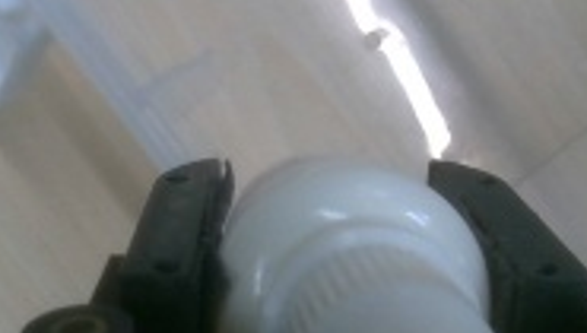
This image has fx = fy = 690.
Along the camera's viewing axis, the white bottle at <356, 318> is 65 millimetres out.
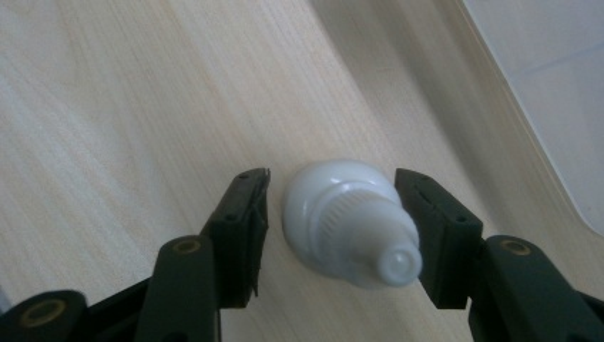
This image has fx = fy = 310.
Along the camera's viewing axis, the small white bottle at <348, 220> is 77 millimetres out.
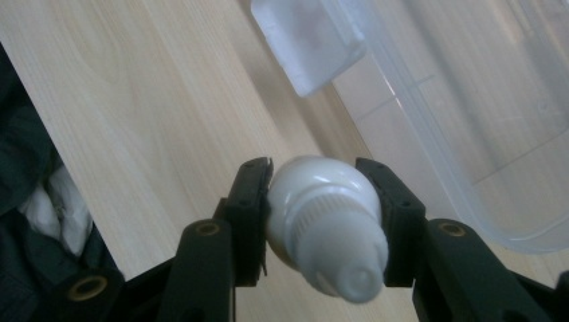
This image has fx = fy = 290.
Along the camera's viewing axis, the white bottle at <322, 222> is 65 millimetres out.
